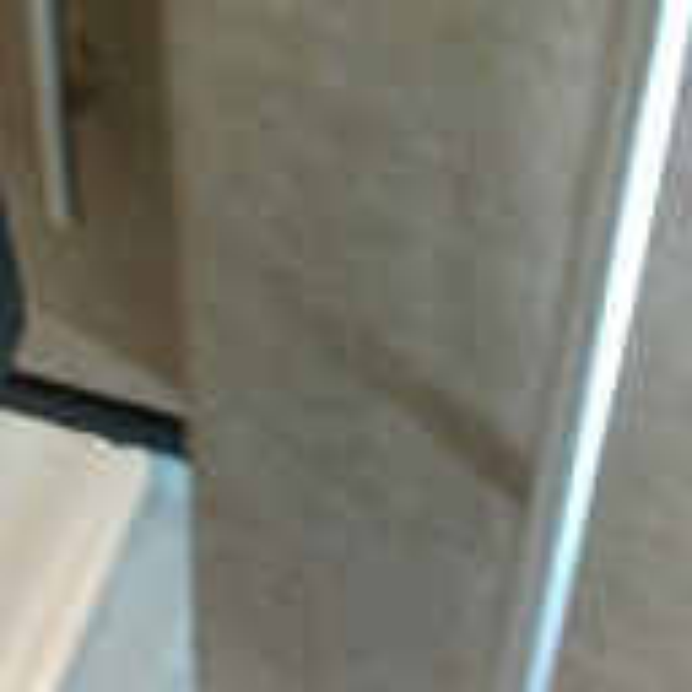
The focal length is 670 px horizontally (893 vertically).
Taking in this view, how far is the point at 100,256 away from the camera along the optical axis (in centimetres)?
34.4

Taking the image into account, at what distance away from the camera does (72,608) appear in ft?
2.097

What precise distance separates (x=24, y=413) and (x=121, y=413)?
0.057m

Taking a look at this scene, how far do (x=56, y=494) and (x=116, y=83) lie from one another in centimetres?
36.3

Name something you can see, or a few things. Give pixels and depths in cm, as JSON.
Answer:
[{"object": "silver bar", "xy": [56, 121], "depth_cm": 30.8}]

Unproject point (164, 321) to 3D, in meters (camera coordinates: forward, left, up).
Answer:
(0.350, 0.095, 0.009)

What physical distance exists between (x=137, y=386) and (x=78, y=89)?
12.0 cm

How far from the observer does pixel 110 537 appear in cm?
70.6

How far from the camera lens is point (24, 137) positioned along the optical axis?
329mm

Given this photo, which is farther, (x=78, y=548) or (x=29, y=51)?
(x=78, y=548)

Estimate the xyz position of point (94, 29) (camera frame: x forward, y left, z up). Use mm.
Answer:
(304, 114, 106)

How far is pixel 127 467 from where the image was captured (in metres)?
0.728

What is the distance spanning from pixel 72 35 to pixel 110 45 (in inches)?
0.71

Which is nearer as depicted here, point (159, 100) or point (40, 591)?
point (159, 100)

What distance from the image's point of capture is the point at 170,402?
1.207ft

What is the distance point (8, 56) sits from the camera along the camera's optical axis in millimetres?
315

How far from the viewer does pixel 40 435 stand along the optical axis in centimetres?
54.9

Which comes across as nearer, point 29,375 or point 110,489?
point 29,375
